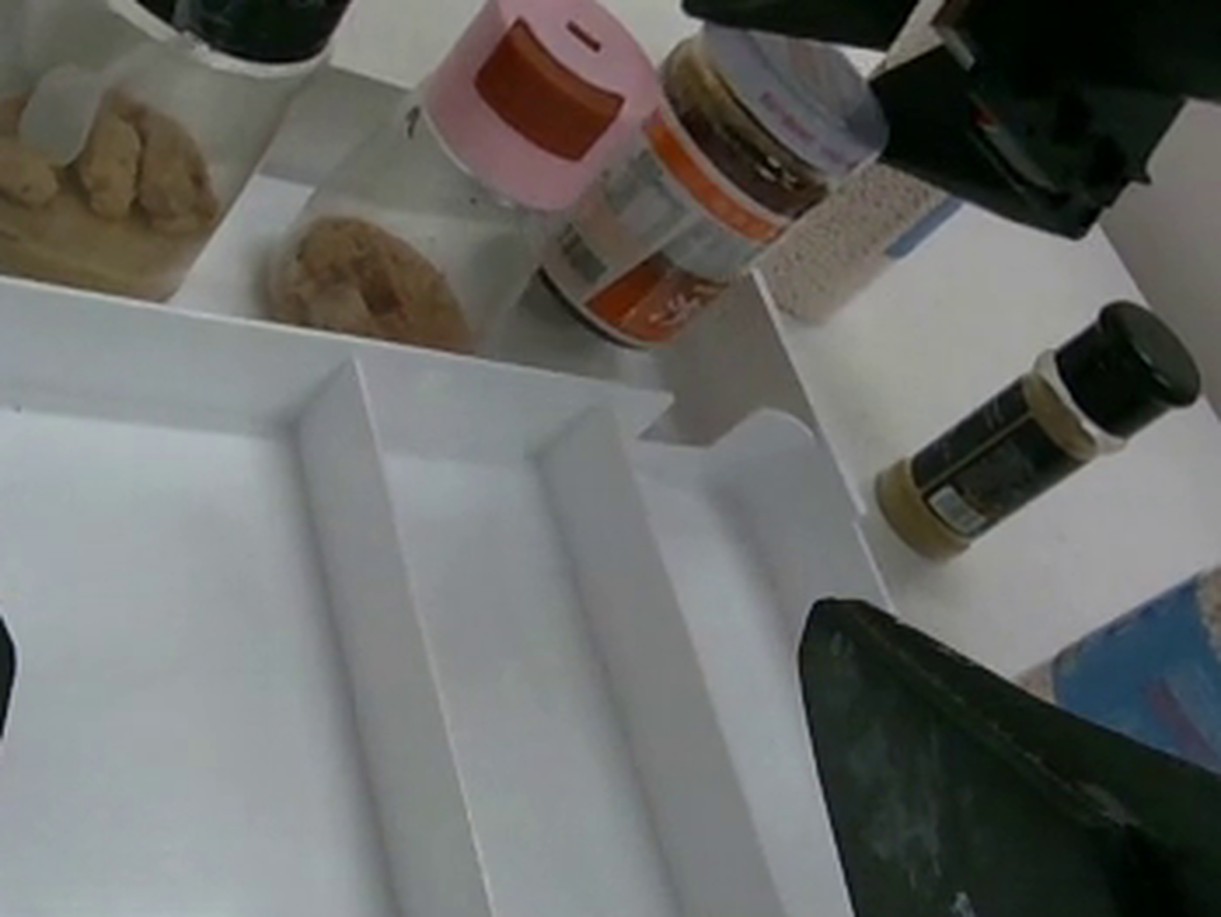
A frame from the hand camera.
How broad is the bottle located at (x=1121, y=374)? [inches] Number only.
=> 1.3
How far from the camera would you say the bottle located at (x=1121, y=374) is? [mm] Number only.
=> 421
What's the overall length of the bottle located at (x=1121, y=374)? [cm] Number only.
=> 11.0
